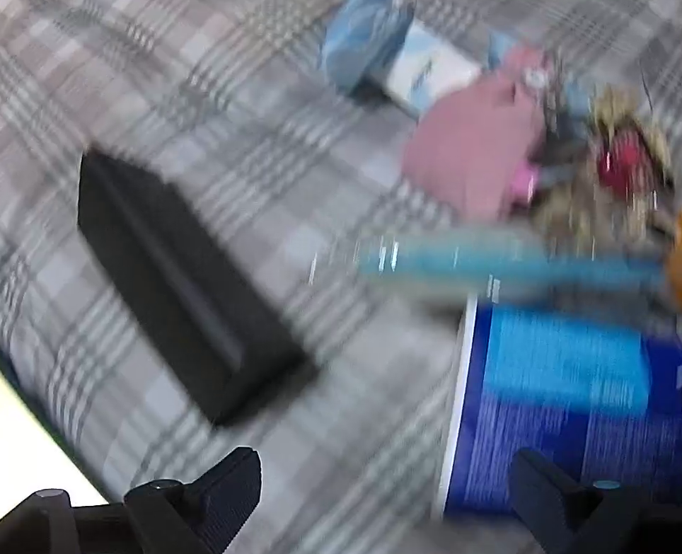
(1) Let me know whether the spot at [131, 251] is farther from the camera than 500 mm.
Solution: No
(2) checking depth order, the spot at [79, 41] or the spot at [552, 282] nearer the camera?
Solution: spot at [552, 282]
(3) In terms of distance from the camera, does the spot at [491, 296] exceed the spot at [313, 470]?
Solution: No
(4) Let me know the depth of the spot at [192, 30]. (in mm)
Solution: 375
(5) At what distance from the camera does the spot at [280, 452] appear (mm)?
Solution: 261
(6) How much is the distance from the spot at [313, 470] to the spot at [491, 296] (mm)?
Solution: 125
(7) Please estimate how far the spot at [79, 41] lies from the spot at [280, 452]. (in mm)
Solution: 384
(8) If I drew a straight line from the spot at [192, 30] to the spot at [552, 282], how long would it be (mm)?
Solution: 330
